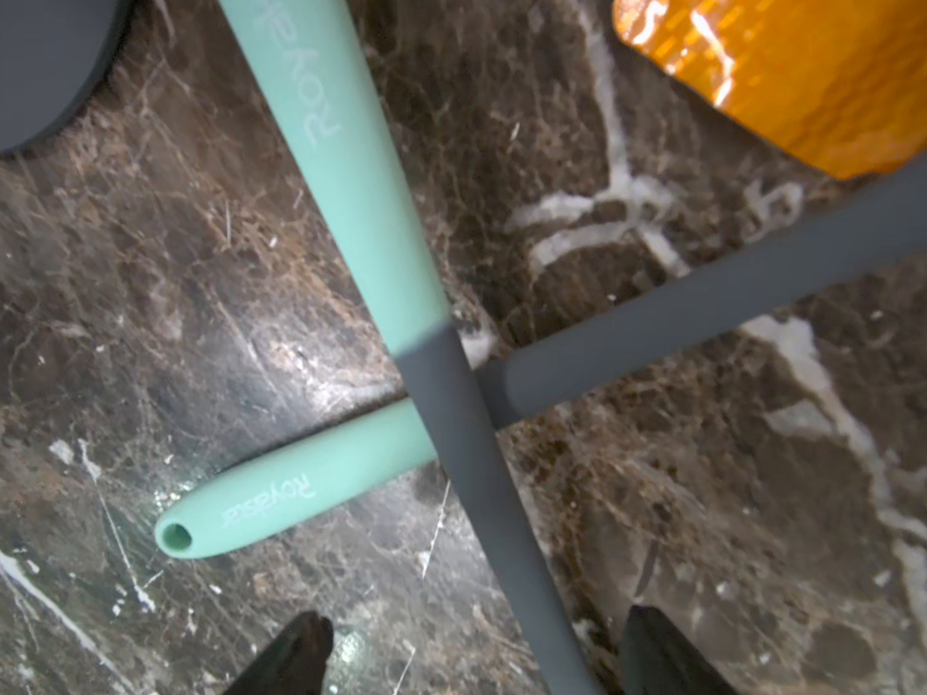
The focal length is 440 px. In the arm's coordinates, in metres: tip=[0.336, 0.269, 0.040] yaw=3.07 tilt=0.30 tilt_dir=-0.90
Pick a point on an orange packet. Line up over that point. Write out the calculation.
Orange packet: at (834, 78)
Where the gripper would land: (499, 555)
Gap right in the image ≈ 0.056 m
Gap up in the image ≈ 0.101 m
Image right, in the arm's axes = (cos(yaw), sin(yaw)) = (cos(3.07), sin(3.07)) = (-0.997, 0.072)
Image up, in the arm's axes = (-sin(yaw), cos(yaw)) = (-0.072, -0.997)
Move = gap right × image right + gap up × image up = 0.056 × (-0.997, 0.072) + 0.101 × (-0.072, -0.997) = (-0.063, -0.097) m
Goal = tip + move = (0.336, 0.269) + (-0.063, -0.097) = (0.273, 0.172) m
Length of the move = √((-0.063)² + (-0.097)²) = 0.116 m
Lined up before moving (within 0.02 m)? 0.116 ≥ 0.02, so no
